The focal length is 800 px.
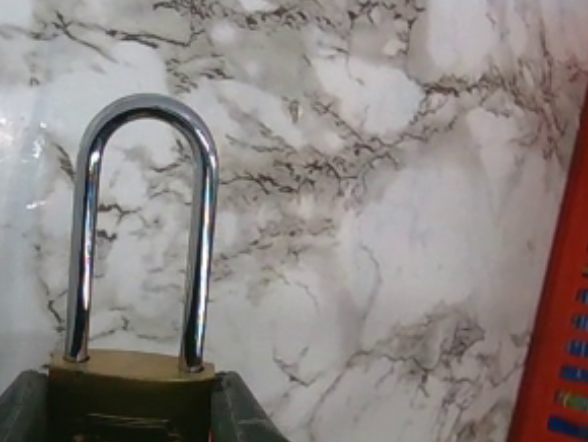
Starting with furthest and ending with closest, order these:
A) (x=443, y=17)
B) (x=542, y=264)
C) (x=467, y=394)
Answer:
(x=542, y=264), (x=467, y=394), (x=443, y=17)

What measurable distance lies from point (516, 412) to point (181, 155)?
32.6 cm

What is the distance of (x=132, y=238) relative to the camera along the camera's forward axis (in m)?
0.20

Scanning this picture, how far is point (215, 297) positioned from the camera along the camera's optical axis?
0.744 feet

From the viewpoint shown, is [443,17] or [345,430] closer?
[345,430]

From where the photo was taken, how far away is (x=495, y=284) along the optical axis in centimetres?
41.5

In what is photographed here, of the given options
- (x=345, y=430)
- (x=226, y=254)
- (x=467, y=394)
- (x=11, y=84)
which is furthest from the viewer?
(x=467, y=394)

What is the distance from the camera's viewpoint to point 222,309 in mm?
229

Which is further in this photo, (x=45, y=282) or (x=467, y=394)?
(x=467, y=394)

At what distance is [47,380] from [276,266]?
0.12 metres

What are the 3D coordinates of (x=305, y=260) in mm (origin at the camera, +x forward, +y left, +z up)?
(264, -3, -13)

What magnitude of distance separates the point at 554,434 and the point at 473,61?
8.40 inches

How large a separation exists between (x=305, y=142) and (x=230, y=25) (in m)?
0.05

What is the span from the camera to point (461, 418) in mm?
400

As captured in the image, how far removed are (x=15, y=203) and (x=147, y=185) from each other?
4.1cm

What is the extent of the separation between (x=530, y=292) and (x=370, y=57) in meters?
0.23

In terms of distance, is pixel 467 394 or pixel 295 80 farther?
pixel 467 394

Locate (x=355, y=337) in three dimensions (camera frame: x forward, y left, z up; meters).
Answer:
(0.300, -0.022, -0.044)

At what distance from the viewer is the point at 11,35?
160 millimetres

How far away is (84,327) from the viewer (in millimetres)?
135

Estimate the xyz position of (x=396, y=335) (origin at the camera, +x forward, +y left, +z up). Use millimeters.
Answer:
(327, -40, -47)

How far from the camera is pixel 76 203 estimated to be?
13.8cm

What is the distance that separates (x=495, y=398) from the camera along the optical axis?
0.44m
